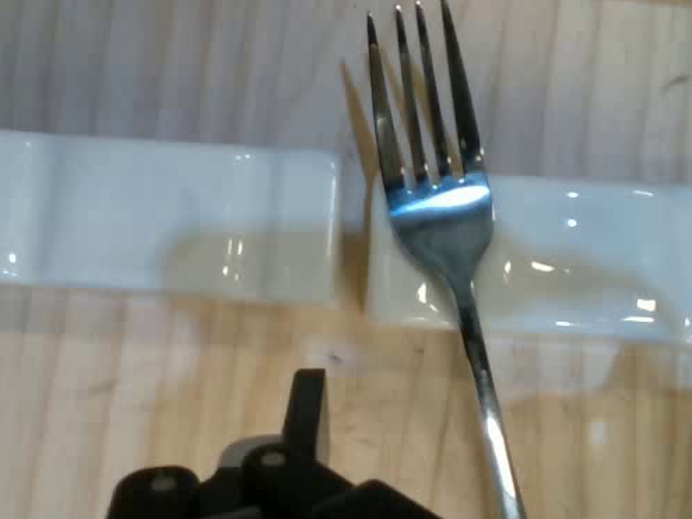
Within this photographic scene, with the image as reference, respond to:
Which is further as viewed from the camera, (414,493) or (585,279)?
(414,493)

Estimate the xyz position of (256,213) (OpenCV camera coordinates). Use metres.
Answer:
(-0.024, -0.012, 0.226)

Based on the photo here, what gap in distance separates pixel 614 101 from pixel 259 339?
0.12 m

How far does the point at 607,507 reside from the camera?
23.5 cm

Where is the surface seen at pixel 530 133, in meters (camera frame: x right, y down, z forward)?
(0.053, -0.036, 0.240)

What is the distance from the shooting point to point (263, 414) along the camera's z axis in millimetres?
243

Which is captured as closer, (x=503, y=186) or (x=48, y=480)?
(x=503, y=186)

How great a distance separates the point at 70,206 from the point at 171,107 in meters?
0.04

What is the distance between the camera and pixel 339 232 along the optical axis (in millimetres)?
226

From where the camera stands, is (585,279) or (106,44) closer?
(585,279)

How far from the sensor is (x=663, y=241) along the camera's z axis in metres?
0.22

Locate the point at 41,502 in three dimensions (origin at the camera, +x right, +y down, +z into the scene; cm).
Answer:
(-8.7, 7.0, 24.8)

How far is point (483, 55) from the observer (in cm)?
24.2

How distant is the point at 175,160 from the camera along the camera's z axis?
0.751ft

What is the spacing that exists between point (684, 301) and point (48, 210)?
16.9 cm

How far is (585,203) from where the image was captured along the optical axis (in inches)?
8.66

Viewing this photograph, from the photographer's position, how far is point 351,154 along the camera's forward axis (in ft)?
0.80

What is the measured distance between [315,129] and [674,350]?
118 millimetres

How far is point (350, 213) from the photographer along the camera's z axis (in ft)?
0.79

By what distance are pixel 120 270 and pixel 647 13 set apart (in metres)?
0.16

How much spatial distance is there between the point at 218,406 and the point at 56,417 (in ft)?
0.15
